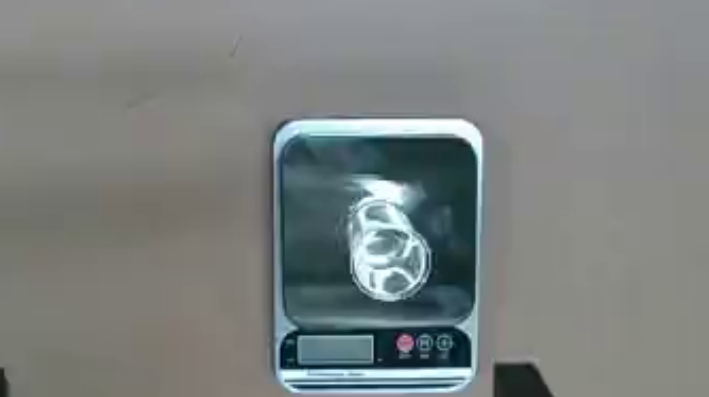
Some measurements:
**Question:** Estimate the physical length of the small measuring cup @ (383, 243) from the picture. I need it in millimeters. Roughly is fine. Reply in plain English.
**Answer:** Roughly 75 mm at its longest.

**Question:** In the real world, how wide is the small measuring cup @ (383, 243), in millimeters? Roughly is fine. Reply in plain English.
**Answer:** Something like 53 mm.

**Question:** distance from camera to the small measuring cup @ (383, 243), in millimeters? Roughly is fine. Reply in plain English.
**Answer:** Estimated at 569 mm.

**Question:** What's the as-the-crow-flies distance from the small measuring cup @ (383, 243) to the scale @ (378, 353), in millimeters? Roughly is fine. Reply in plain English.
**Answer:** Approximately 87 mm.

